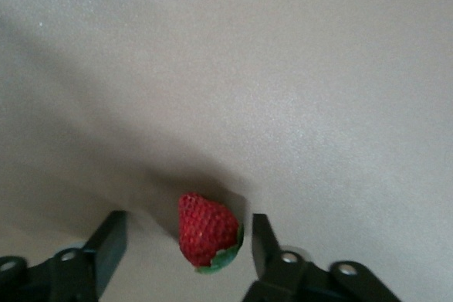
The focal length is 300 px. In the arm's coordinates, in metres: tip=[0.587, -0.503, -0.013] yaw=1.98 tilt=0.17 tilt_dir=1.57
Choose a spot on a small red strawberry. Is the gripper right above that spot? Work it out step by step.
Small red strawberry: at (210, 232)
Spot straight below the gripper: (189, 236)
Gap right in the image ≈ 0.008 m
Gap up in the image ≈ 0.017 m
Image right, in the arm's axes = (cos(yaw), sin(yaw)) = (cos(1.98), sin(1.98)) = (-0.398, 0.917)
Image up, in the arm's axes = (-sin(yaw), cos(yaw)) = (-0.917, -0.398)
Move = gap right × image right + gap up × image up = 0.008 × (-0.398, 0.917) + 0.017 × (-0.917, -0.398) = (-0.019, 0.001) m
Goal = tip + move = (0.587, -0.503) + (-0.019, 0.001) = (0.568, -0.502) m
Length of the move = √((-0.019)² + 0.001²) = 0.019 m
Lined up (within 0.02 m)? 0.019 < 0.02, so yes
